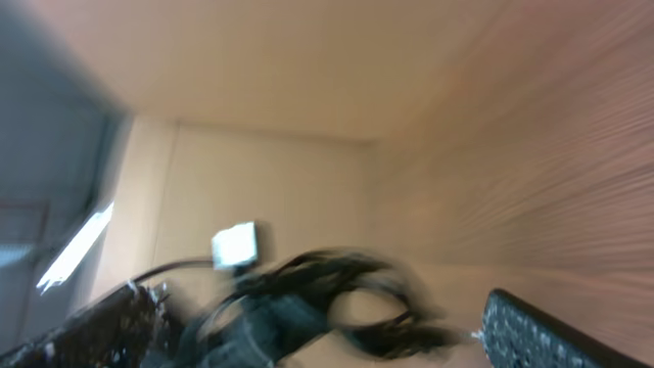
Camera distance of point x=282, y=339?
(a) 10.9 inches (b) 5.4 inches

a

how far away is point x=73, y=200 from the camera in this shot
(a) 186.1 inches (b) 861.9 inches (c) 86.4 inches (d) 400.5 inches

c

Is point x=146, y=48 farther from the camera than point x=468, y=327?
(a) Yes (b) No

a

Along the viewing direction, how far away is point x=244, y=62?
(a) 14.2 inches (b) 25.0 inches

b

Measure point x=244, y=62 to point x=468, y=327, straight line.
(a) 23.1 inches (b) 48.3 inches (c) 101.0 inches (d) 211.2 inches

a

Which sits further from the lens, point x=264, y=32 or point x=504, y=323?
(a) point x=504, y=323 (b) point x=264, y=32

b

